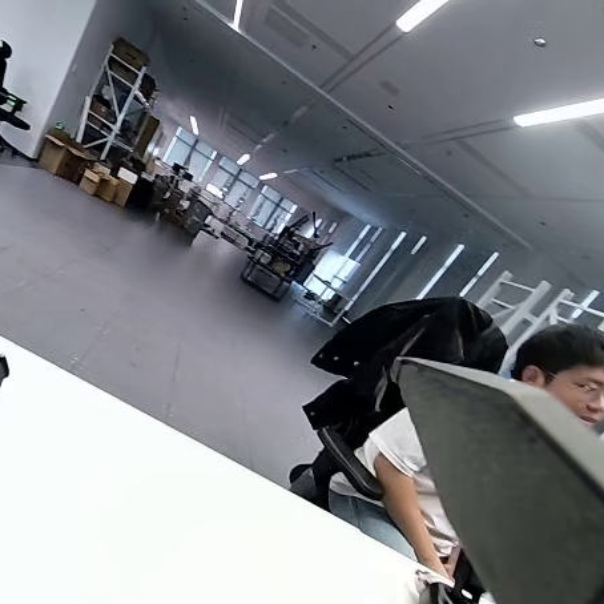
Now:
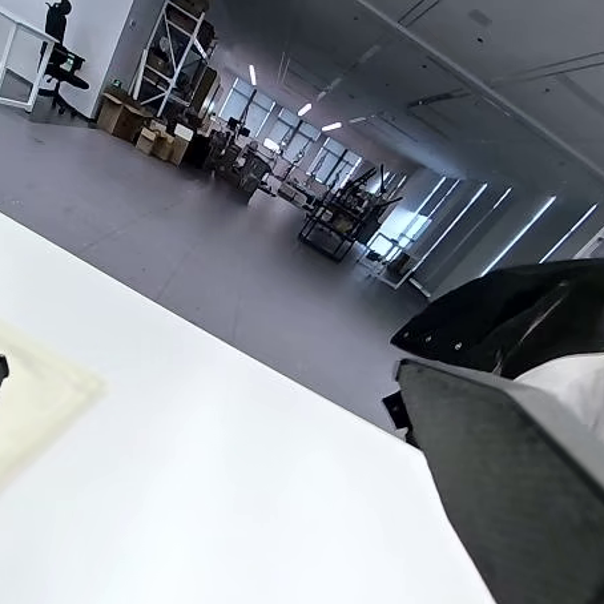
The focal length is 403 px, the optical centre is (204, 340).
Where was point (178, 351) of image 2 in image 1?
[81, 422]
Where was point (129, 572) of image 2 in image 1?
out of view
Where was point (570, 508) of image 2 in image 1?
on the gripper
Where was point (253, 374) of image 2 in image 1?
[161, 439]
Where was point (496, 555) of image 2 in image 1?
on the gripper
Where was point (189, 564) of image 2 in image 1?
out of view
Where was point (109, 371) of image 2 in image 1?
out of view
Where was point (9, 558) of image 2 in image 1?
out of view
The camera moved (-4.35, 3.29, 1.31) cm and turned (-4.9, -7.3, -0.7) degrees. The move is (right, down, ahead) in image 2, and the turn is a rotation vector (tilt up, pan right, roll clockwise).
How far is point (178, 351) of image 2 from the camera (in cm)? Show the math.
Match in image 1: (81, 422)
Lens distortion: small
Without the rotation = (81, 422) rotated by (4.9, 7.3, 0.7) degrees = (136, 384)
Disparity in x = 136 − 178 = -42 px
Pixels from centre = 136 − 204 = -68 px
Depth = (focal length × move right − pixels from centre × move ahead) / disparity = (403 × (-4.35) − (-68) × 1.31) / (-42) = (-1753.05 − (-89.08)) / (-42) = -1663.97 / (-42) = 39.6 cm
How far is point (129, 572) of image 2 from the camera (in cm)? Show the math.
Match in image 1: out of view, so can't triangulate
Depth by eye ≈ 20.1 cm
